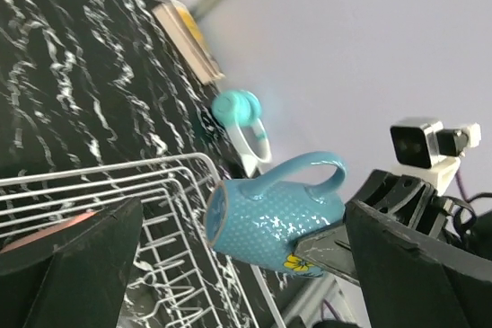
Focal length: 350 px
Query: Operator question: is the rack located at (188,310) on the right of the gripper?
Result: nope
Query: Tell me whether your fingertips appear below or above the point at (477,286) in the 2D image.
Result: above
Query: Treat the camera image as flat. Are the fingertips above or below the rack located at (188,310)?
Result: above
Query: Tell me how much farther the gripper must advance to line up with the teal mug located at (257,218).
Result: 6.1 centimetres
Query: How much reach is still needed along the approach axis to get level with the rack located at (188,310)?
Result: 8.1 centimetres
